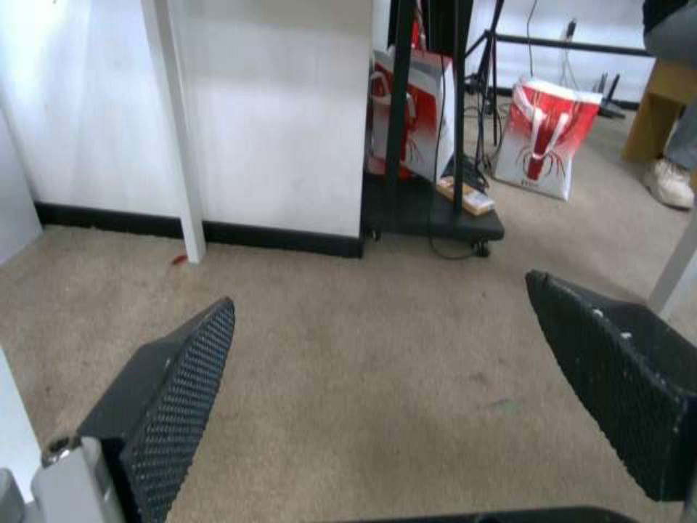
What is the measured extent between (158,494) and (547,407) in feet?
2.45

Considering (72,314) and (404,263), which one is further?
(404,263)

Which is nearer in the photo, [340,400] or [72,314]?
[340,400]

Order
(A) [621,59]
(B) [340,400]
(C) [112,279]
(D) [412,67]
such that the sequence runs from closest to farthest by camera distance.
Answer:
1. (B) [340,400]
2. (C) [112,279]
3. (D) [412,67]
4. (A) [621,59]

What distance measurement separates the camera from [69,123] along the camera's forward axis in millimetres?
859

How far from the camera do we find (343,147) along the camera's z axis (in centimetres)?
85.7

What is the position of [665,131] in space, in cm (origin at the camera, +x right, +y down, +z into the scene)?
(152.9, -51.1, 172.2)

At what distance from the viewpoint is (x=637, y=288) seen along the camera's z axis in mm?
1001

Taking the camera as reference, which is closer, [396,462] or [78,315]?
[396,462]

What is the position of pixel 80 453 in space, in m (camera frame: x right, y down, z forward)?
(-0.049, 0.025, 0.063)

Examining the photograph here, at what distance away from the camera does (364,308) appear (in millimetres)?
832

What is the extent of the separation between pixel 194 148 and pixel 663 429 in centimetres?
95.5

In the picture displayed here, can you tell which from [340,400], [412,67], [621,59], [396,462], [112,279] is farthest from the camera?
[621,59]

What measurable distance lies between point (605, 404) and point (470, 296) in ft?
2.80

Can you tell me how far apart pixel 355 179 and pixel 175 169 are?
0.42m

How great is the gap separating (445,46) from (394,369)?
0.76 m

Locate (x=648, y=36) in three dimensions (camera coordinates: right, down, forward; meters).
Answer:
(1.384, -0.824, 1.645)

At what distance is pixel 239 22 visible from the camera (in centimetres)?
75.2

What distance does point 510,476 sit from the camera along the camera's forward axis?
1.876 ft

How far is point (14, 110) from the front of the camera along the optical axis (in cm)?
84.9

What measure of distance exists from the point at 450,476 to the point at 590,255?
848mm

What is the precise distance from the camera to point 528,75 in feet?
8.60

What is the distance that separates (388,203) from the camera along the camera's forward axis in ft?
3.37
